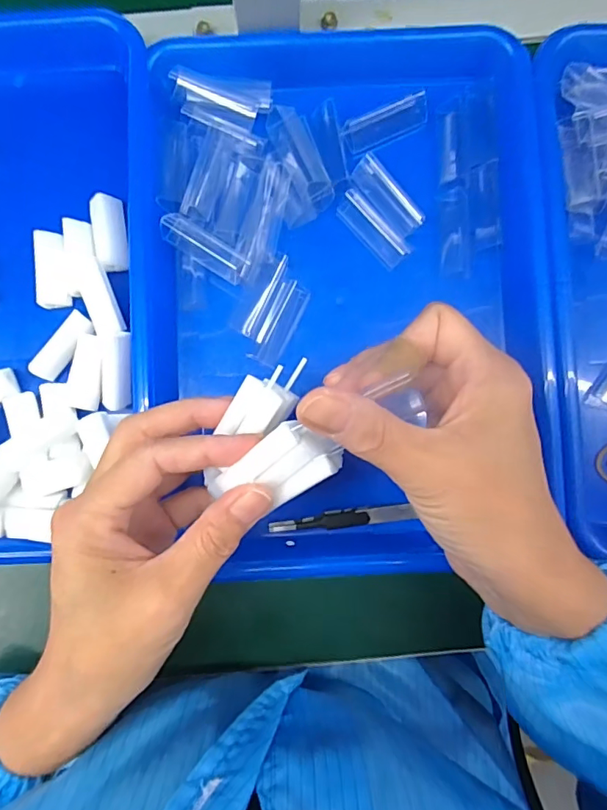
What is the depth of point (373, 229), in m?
0.311
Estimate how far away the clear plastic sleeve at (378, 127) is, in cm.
31.2
